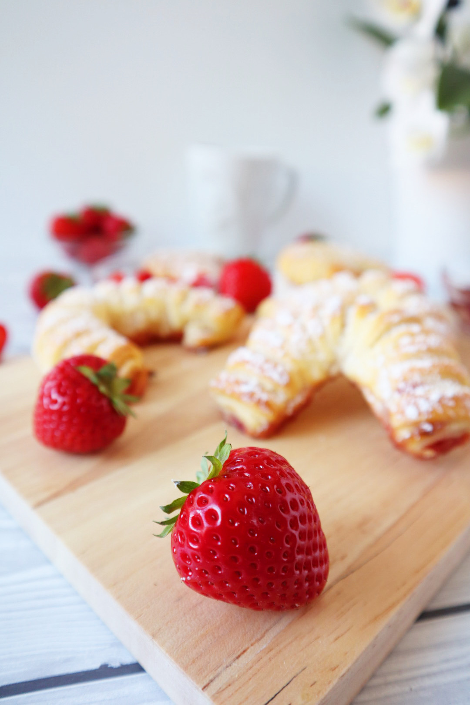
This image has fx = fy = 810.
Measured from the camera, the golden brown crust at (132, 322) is 15.5 inches away.
